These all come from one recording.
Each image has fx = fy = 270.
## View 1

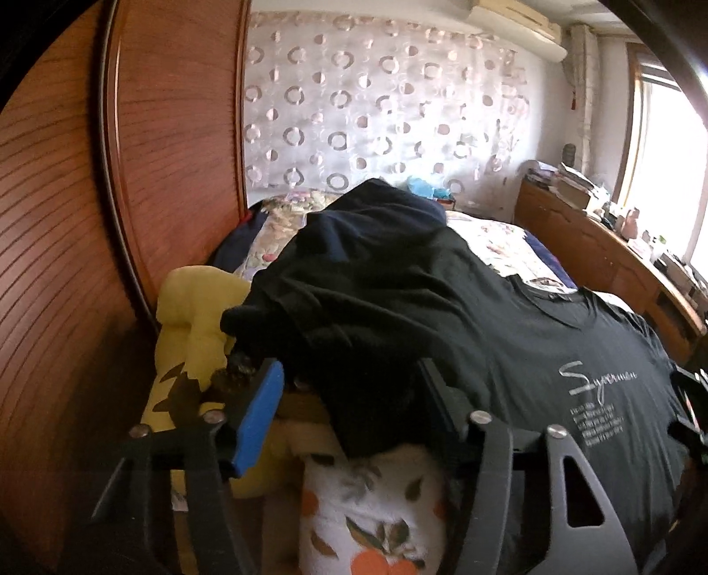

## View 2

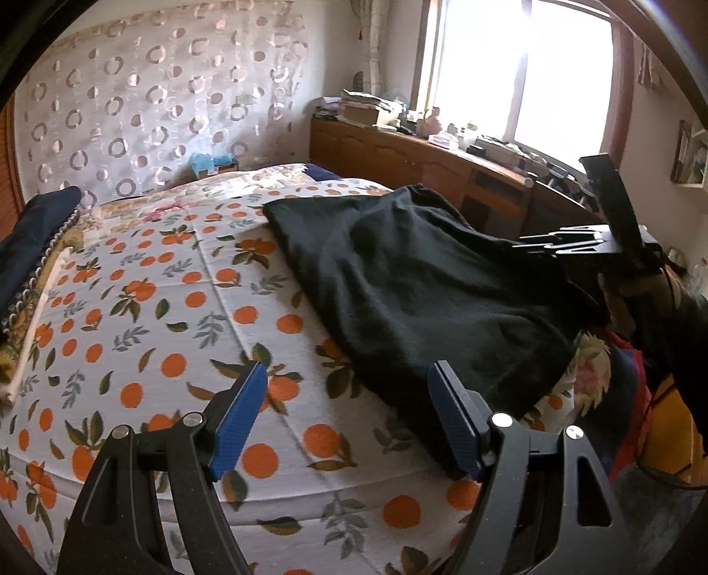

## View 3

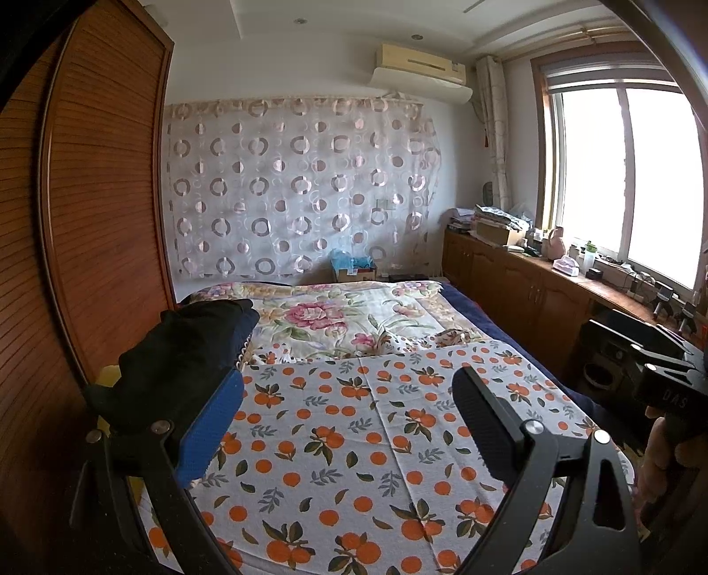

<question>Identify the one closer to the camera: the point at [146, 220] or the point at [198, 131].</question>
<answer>the point at [146, 220]</answer>
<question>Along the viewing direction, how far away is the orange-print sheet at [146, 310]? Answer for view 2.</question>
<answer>19.3 cm</answer>
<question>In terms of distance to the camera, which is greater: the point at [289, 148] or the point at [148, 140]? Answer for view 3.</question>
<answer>the point at [289, 148]</answer>
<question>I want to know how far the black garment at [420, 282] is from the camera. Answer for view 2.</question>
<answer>23.9 cm</answer>
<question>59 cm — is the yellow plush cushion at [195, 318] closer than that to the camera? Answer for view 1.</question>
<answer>yes</answer>
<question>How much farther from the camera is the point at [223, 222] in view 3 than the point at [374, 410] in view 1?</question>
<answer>170.7 cm</answer>
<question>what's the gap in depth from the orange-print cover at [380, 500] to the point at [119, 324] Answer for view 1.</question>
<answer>24.9 cm</answer>
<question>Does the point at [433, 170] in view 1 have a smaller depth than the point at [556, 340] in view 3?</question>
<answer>no</answer>
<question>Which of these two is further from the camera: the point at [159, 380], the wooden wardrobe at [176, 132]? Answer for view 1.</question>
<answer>the wooden wardrobe at [176, 132]</answer>
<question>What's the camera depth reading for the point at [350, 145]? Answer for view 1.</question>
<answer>169.8 cm</answer>
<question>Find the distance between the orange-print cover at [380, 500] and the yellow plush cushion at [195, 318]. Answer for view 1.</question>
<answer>29.6 cm</answer>
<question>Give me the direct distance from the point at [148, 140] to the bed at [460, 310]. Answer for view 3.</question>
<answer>165.6 cm</answer>
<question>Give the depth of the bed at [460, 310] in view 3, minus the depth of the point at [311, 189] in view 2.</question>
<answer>87.2 cm</answer>
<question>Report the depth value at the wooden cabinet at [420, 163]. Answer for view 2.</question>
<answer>139.5 cm</answer>
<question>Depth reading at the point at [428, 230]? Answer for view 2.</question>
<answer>30.3 cm</answer>
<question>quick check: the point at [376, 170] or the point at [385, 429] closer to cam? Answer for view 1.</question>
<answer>the point at [385, 429]</answer>
